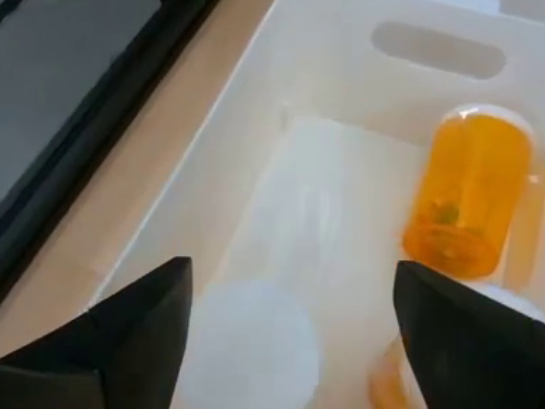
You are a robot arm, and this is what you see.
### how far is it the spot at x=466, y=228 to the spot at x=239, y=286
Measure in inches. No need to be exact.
Best guess: 4 in.

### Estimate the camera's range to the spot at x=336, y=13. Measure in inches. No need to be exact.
Close to 8 in.

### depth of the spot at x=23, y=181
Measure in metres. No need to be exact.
Maybe 0.22 m.

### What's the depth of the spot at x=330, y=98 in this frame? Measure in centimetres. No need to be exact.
It's about 24 cm away.

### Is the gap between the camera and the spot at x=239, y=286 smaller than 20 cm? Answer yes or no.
Yes.

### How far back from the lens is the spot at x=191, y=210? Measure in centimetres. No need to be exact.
Roughly 16 cm from the viewpoint.

